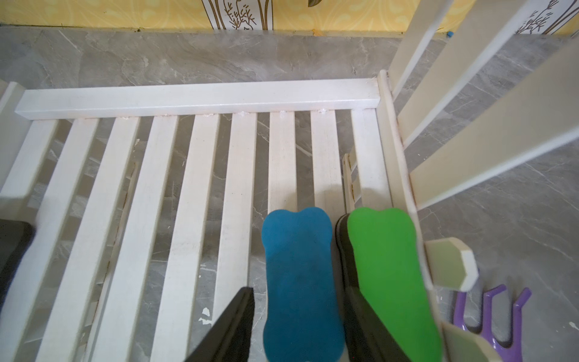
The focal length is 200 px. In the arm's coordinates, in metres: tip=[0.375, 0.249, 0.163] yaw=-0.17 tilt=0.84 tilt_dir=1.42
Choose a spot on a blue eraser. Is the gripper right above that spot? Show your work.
Blue eraser: at (298, 266)
Where the gripper would land: (297, 296)
Error right in the image ~ 0.001 m
Error up in the image ~ 0.013 m
Image right, in the arm's axes = (cos(yaw), sin(yaw)) = (cos(-0.17), sin(-0.17)) = (0.986, -0.169)
Image up, in the arm's axes = (-sin(yaw), cos(yaw)) = (0.169, 0.986)
Move = error right * image right + error up * image up = 0.001 * (0.986, -0.169) + 0.013 * (0.169, 0.986) = (0.003, 0.013) m
Goal = tip + move = (0.375, 0.249) + (0.003, 0.013) = (0.378, 0.262) m
Distance to move = sqrt(0.003**2 + 0.013**2) = 0.013 m
Lined up (within 0.02 m)? 0.013 < 0.02, so yes
